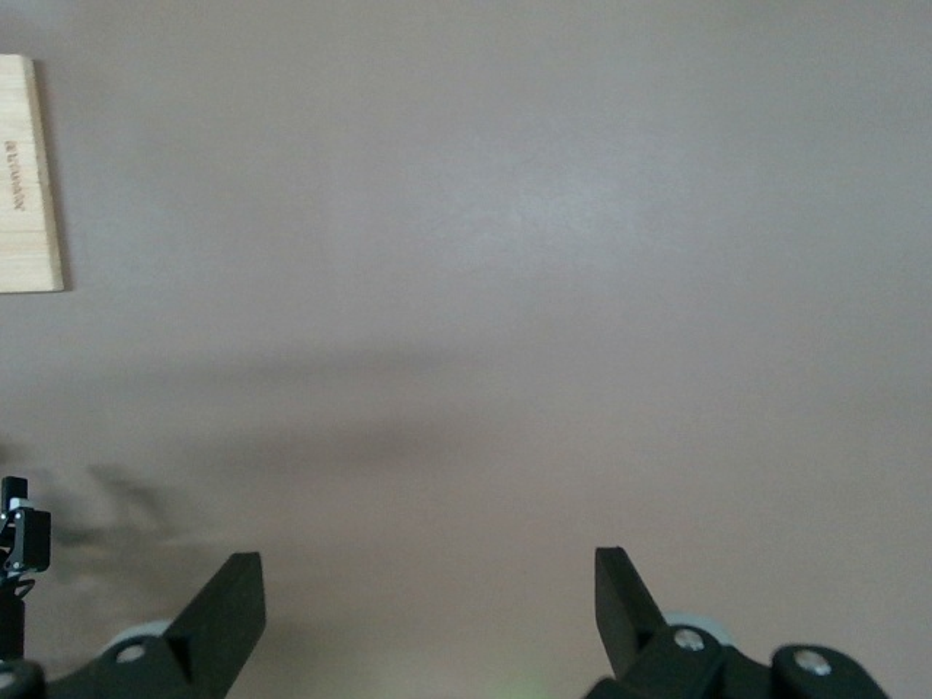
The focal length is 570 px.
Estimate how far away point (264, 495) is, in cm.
65.0
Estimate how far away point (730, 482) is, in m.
0.65
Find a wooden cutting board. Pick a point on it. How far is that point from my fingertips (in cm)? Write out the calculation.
Where the fingertips would meet: pixel (432, 557), depth ~ 16.4 cm
Wooden cutting board: pixel (31, 265), depth ~ 59.6 cm
Ahead = object depth - fingertip depth = 59.6 - 16.4 = 43.2 cm
Right of the fingertips ~ -45.8 cm
Down from the fingertips ~ -15.2 cm
Total distance = sqrt(ahead**2 + right**2 + down**2) = sqrt(43.2**2 + (-45.8)**2 + (-15.2)**2) = 64.8 cm
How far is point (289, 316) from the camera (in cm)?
62.4
